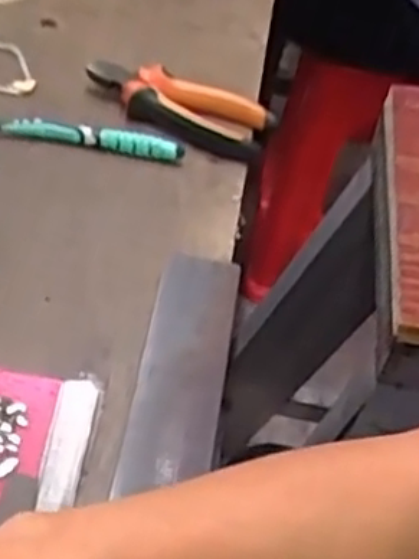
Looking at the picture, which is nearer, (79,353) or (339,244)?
(79,353)

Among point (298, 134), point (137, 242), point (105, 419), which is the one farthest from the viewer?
point (298, 134)

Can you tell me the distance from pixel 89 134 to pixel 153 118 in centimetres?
5.5

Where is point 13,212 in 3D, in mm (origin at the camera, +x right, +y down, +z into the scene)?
(-131, -45, 581)

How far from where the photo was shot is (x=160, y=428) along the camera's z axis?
47.9cm

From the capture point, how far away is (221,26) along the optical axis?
79.6 centimetres

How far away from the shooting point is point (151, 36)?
0.79m

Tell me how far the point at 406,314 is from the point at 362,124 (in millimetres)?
1100

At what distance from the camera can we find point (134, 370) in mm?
511

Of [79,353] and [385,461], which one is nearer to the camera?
[385,461]

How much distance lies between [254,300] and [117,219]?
3.149 feet

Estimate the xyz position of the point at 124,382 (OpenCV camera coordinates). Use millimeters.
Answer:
(-49, 60, 504)

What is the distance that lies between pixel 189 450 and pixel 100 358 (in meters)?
0.09

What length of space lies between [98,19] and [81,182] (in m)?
0.23

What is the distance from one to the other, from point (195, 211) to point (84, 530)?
1.000 feet

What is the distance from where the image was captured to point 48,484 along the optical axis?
0.44 m

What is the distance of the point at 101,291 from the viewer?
1.811ft

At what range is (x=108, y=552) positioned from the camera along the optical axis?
1.131 ft

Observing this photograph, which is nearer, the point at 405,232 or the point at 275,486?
the point at 275,486

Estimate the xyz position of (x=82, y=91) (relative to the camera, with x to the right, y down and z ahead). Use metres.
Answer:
(-0.102, -0.150, 0.705)

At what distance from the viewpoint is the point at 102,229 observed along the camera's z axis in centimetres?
58.9

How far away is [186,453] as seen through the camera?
463 millimetres

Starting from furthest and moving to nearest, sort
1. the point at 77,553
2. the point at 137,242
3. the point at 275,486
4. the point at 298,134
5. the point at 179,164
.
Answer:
the point at 298,134, the point at 179,164, the point at 137,242, the point at 275,486, the point at 77,553
